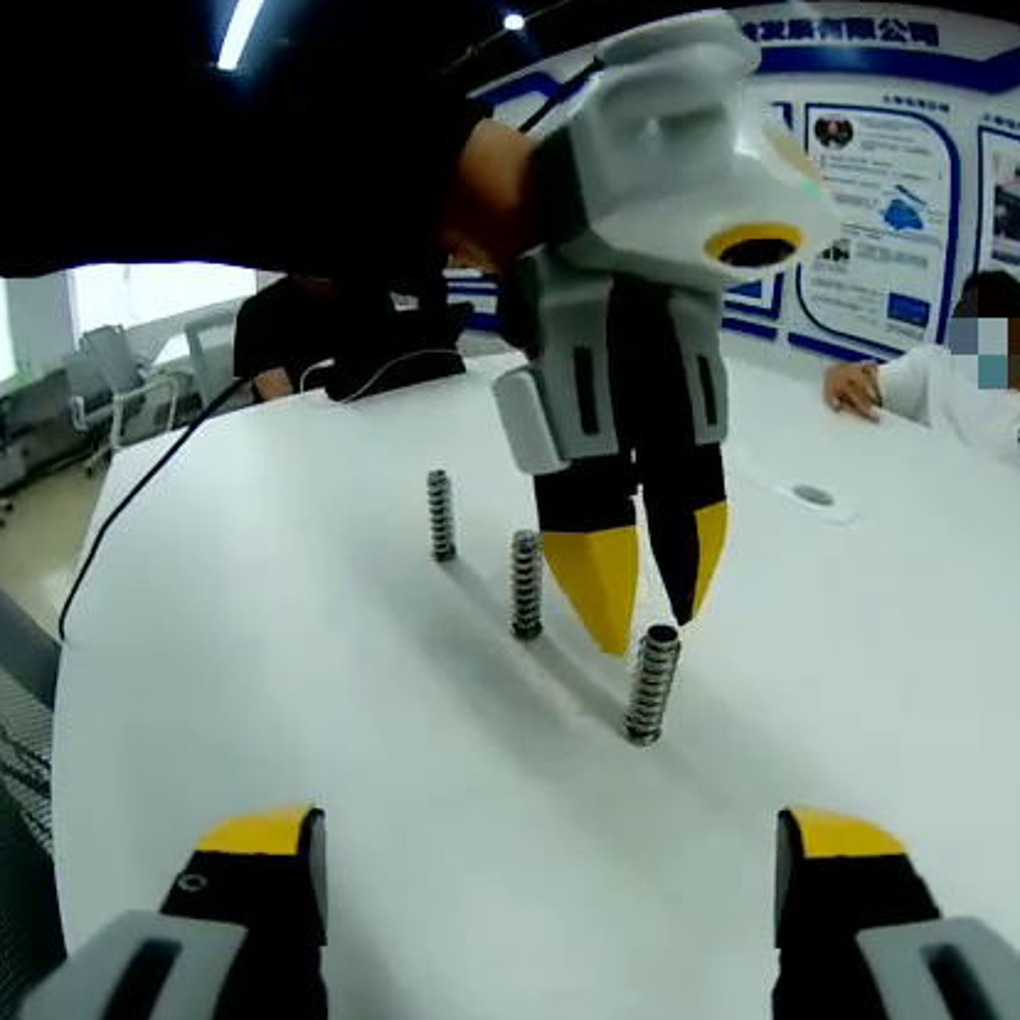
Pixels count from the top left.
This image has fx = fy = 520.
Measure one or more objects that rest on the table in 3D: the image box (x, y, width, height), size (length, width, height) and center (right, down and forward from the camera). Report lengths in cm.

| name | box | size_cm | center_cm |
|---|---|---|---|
| metal spring | [626, 623, 54, 121] | [1.3, 1.2, 5.6] | [5.5, 7.1, 18.8] |

